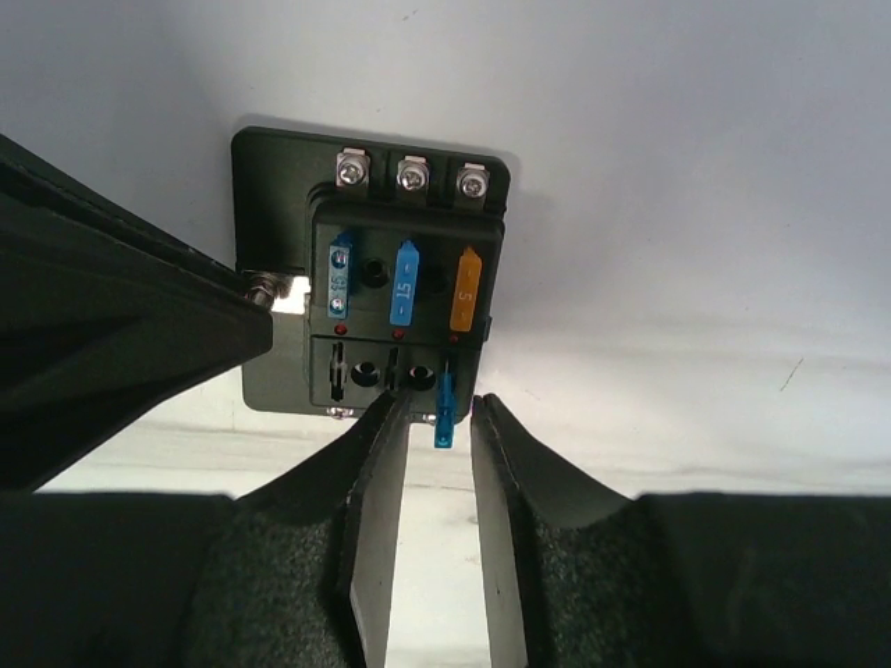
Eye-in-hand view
You're trying to reach the fuse at pixel 471,263. Move left or right?
Answer: Right.
Looking down the gripper's axis, how far ahead of the tips is the fuse at pixel 471,263?
Answer: About 1.6 cm.
